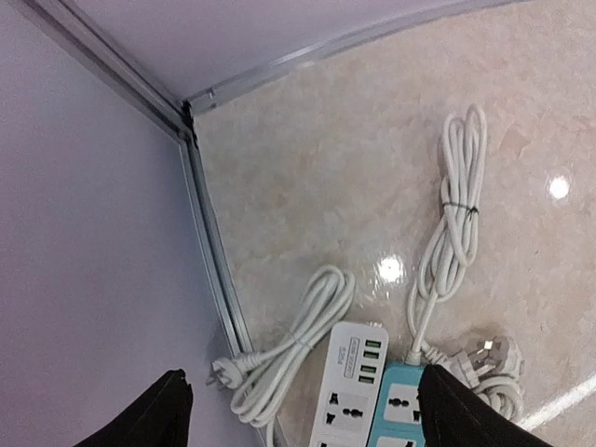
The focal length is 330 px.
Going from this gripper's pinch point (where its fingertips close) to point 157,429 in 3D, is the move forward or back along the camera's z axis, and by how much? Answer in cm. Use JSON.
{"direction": "back", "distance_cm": 2.4}

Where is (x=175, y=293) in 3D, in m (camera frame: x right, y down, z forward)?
(-0.121, 0.068, 0.304)

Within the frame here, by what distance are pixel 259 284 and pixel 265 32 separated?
296 mm

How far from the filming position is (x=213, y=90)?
0.42m

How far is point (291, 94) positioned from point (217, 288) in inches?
9.41

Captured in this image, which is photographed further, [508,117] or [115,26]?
[508,117]

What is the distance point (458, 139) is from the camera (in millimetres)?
282

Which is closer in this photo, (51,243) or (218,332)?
(51,243)

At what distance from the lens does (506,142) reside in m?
0.29

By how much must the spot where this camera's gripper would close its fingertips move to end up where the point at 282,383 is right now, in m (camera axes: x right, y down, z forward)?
(-0.016, 0.092, 0.178)

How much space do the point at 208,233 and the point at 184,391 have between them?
0.30m

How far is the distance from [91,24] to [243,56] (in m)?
0.20

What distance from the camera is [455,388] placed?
0.07 meters

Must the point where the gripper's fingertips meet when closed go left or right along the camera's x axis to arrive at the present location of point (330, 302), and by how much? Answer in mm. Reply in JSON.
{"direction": "right", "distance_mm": 27}

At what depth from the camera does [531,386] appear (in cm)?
23.2

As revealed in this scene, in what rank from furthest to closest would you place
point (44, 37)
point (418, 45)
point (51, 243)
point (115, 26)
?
point (418, 45) → point (115, 26) → point (44, 37) → point (51, 243)

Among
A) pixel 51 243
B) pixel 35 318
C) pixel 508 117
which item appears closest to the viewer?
pixel 35 318

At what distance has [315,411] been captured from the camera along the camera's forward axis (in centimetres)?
28.0

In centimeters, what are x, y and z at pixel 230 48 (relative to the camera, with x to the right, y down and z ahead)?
(-8.5, -21.7, 36.4)

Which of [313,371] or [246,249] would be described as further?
[246,249]

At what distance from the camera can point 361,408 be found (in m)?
0.24

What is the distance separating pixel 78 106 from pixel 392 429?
1.312ft

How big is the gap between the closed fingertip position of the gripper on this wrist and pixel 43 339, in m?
0.16

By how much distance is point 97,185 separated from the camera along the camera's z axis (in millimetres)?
247

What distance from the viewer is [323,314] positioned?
28.6cm

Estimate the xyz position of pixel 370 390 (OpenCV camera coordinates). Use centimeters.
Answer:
(5.9, 13.8, 24.6)

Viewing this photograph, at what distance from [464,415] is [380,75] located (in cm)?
36.1
